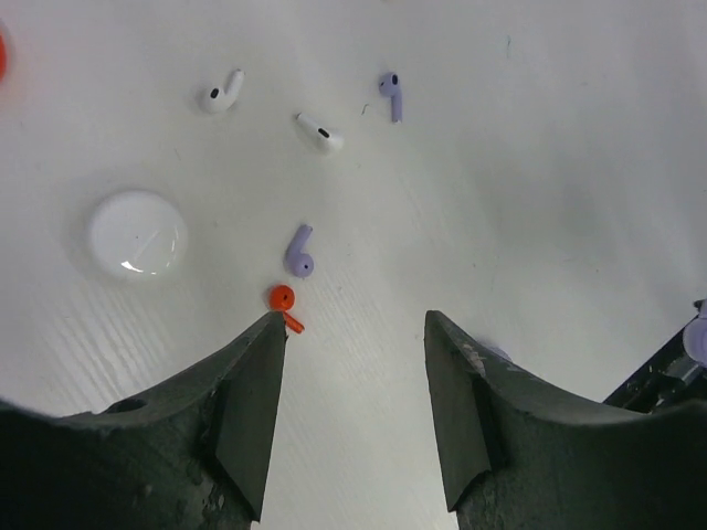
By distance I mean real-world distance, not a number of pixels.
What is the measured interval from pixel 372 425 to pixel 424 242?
0.430 ft

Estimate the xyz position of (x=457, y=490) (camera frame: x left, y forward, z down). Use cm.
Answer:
(-2.3, 9.9, 5.2)

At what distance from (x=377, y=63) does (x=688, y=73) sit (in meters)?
0.334

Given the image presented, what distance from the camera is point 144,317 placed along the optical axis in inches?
9.35

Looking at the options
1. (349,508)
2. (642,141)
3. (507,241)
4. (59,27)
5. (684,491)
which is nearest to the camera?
(684,491)

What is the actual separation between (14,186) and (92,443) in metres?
0.232

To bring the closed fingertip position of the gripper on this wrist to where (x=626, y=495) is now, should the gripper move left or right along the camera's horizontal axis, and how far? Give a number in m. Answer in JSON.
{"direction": "right", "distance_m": 0.029}

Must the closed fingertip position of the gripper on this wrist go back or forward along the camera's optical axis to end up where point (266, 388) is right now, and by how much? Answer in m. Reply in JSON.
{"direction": "back", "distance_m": 0.034}

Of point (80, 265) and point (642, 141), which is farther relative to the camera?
point (642, 141)

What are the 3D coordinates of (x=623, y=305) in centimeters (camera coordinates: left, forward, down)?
(-23.7, 38.4, 3.7)

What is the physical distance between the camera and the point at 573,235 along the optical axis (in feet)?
1.178

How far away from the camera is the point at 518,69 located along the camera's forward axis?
0.334m

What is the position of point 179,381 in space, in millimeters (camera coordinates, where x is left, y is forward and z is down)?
(37, 88, 24)

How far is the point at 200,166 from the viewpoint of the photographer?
0.811ft

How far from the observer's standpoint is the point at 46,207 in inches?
8.65

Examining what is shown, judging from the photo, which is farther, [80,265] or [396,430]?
[396,430]

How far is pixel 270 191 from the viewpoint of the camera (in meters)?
0.263

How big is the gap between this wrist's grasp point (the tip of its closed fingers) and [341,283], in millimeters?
133

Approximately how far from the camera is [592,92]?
364 mm

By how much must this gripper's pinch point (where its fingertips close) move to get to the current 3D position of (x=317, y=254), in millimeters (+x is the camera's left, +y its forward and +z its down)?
(25, 126, -25)

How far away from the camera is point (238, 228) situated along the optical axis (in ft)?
0.839

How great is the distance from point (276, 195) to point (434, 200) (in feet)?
0.369

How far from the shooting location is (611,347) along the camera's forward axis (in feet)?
1.244

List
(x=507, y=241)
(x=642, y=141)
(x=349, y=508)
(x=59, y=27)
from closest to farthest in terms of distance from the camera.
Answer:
(x=59, y=27)
(x=349, y=508)
(x=507, y=241)
(x=642, y=141)

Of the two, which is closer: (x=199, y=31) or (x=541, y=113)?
(x=199, y=31)

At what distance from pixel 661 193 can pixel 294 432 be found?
1.275 ft

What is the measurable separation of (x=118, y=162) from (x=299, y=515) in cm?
23.9
